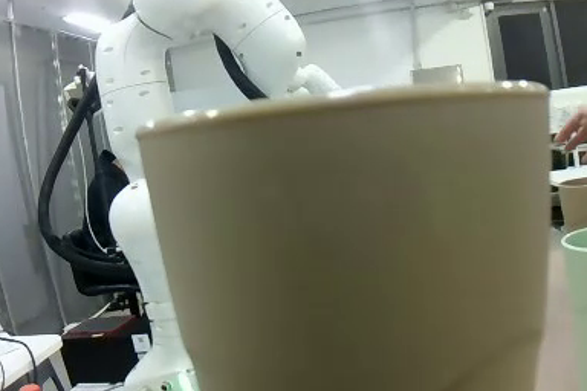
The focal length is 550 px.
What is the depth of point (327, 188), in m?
0.065
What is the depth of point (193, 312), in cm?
8.0
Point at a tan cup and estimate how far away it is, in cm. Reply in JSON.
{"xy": [355, 237], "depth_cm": 6.6}
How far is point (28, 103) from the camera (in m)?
4.422
